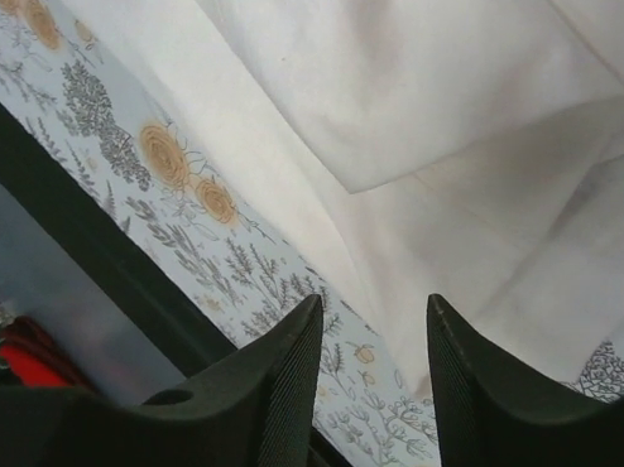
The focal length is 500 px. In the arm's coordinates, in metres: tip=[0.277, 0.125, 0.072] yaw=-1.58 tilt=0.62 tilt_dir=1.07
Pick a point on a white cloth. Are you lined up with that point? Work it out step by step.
White cloth: at (462, 229)
Spot straight below the gripper: (454, 221)
Gap right in the image ≈ 0.003 m
Gap up in the image ≈ -0.003 m
Image right, in the arm's axes = (cos(yaw), sin(yaw)) = (cos(-1.58), sin(-1.58)) = (-0.009, -1.000)
Image up, in the arm's axes = (-sin(yaw), cos(yaw)) = (1.000, -0.009)
Move = gap right * image right + gap up * image up = 0.003 * (-0.009, -1.000) + (-0.003) * (1.000, -0.009) = (-0.003, -0.003) m
Target = tip + move = (0.277, 0.125) + (-0.003, -0.003) = (0.274, 0.122) m
Distance to move = sqrt((-0.003)^2 + (-0.003)^2) = 0.004 m
Lined up (within 0.02 m)? 0.004 < 0.02, so yes
